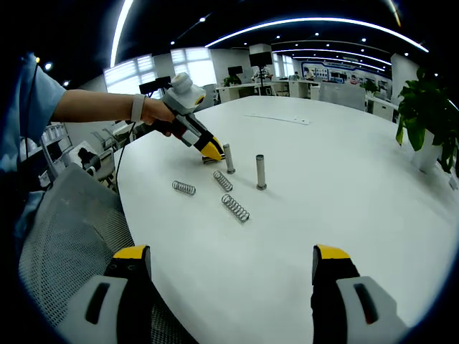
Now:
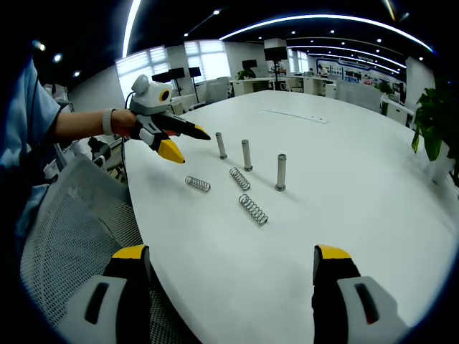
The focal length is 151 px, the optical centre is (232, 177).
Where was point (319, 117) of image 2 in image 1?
[302, 119]
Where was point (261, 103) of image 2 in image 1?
[245, 109]
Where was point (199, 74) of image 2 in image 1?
hidden
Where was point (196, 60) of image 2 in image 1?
[183, 68]
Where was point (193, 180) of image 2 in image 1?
[180, 185]
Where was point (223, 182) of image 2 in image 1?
[207, 185]
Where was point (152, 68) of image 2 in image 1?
[139, 77]
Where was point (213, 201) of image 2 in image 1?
[198, 203]
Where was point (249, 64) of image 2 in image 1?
[234, 71]
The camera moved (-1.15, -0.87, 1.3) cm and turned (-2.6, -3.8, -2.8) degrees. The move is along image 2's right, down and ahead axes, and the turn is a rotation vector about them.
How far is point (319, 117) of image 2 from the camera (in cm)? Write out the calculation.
Same point in image 1: (302, 119)
Lens distortion: too large to triangulate
Depth ≈ 46.6 cm
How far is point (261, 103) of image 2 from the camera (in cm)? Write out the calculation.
Same point in image 1: (245, 109)
Lens distortion: too large to triangulate
Depth ≈ 72.2 cm
